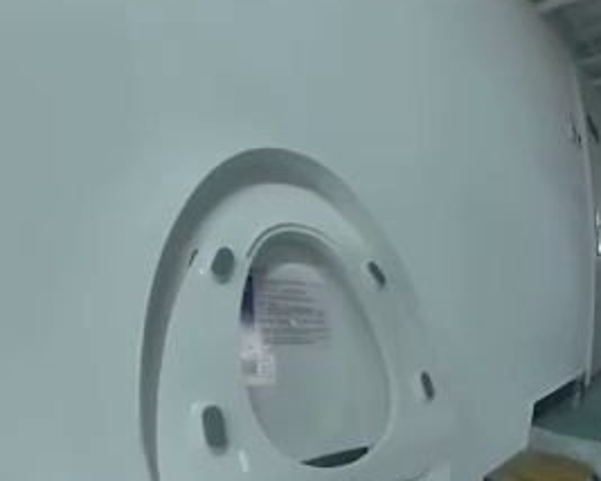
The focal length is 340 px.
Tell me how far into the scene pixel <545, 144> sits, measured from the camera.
I'd estimate 120.8cm.
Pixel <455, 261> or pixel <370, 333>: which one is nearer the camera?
Pixel <370, 333> is the nearer one.
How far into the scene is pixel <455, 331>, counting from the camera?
Maybe 76.0cm.
